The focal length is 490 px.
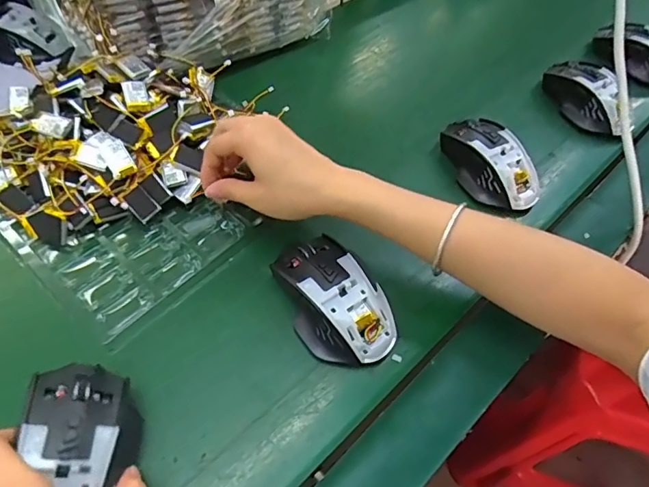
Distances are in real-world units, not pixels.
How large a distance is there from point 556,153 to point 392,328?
296mm

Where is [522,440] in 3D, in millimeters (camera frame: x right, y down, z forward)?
(354, 354, 875)

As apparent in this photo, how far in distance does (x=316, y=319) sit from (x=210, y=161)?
0.16m

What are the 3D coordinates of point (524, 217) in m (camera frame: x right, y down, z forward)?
(0.194, -0.026, 0.475)

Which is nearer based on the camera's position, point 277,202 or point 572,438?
point 277,202

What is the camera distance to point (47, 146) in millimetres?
432

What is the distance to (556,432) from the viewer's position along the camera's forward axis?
810 mm

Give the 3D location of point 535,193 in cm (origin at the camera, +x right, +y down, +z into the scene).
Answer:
(20.8, -4.9, 48.0)

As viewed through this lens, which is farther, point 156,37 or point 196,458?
point 156,37

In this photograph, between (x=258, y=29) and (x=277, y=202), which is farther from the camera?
(x=258, y=29)

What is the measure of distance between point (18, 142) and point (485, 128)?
441mm

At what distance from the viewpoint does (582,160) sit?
0.52m

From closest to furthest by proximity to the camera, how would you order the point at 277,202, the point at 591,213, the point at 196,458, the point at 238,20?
1. the point at 196,458
2. the point at 277,202
3. the point at 591,213
4. the point at 238,20

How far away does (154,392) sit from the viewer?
355 mm

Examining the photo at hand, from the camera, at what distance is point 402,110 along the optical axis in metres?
0.68

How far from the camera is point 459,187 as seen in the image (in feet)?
1.61

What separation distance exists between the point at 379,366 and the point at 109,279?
23.0cm

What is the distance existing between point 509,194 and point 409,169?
0.12 m

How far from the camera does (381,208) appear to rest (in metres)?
0.35

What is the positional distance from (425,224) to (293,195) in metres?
0.10

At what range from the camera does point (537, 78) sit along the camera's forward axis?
0.59 metres

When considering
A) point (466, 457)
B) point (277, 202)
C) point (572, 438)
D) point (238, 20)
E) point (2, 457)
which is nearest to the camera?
point (2, 457)

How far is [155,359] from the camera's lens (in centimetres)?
37.0
